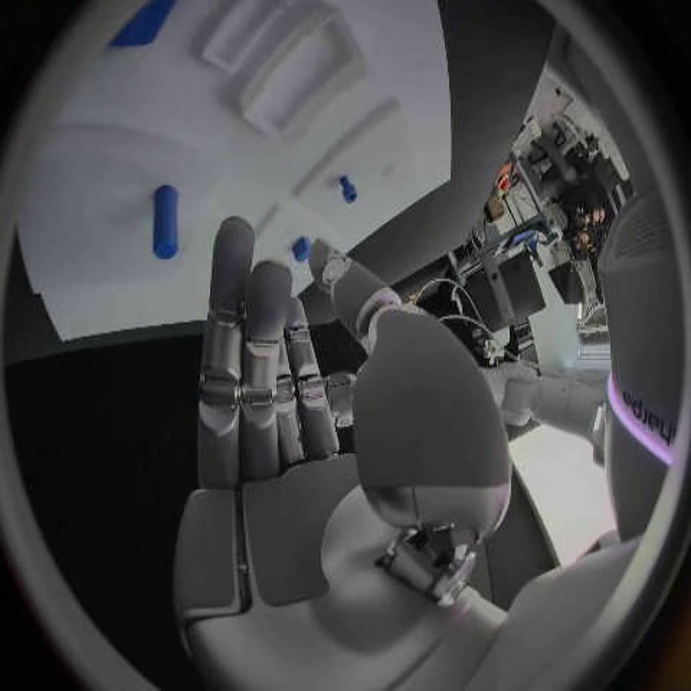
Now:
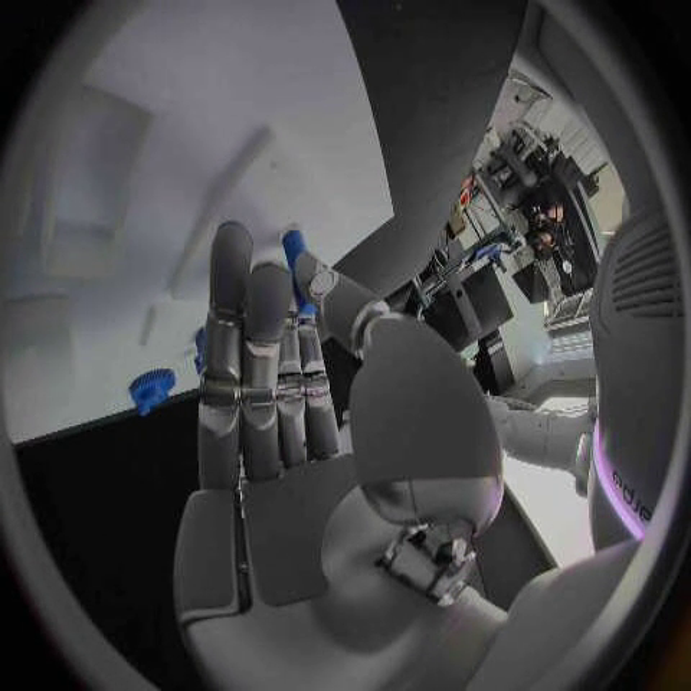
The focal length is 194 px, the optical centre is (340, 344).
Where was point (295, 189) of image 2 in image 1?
[397, 142]
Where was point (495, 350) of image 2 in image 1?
[525, 347]
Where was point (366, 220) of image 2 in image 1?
[430, 179]
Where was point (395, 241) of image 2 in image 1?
[446, 203]
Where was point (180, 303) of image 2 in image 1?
[294, 207]
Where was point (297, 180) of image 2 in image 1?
[399, 136]
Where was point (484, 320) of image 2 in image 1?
[517, 306]
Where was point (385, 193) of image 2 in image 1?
[447, 159]
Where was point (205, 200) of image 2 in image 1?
[348, 130]
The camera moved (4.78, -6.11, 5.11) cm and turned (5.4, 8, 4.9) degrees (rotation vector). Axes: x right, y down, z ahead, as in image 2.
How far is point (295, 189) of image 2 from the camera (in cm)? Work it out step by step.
Same point in image 1: (397, 142)
Lens distortion: too large to triangulate
Depth by eye ≈ 10.5 cm
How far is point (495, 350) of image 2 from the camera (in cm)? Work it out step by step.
Same point in image 1: (525, 347)
Lens distortion: too large to triangulate
Depth by eye ≈ 232.6 cm
